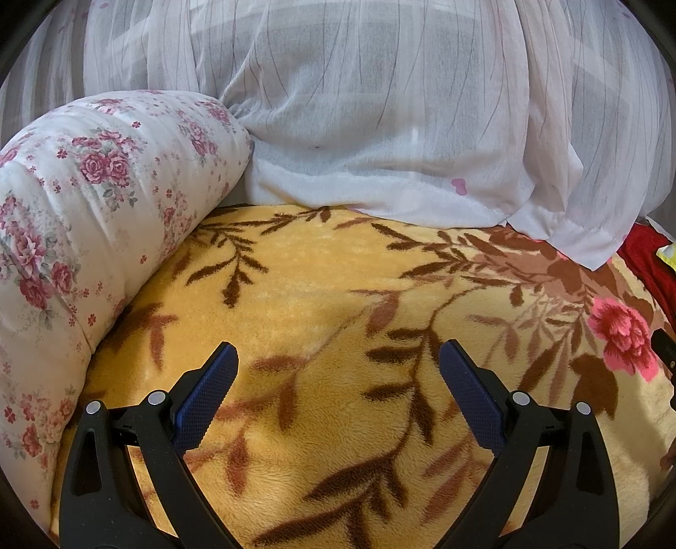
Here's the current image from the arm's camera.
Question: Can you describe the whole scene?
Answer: A gripper is held over a yellow plush blanket with brown leaves and a pink flower on it. Puffy white floral bedding lies on the left, and a sheer white curtain hangs across the back. Some red fabric and a dark object are partly visible at the right edge.

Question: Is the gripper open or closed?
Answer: The gripper is open, with its two fingers spread apart.

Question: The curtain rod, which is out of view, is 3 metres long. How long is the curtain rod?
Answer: The curtain rod is 3 metres long.

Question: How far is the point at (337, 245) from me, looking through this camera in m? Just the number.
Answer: 0.355

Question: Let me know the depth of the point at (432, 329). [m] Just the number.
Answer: 0.233

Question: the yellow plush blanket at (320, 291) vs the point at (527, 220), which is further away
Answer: point at (527, 220)

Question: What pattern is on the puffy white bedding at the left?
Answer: Pink and red flowers

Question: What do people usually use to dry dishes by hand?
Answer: A tea towel

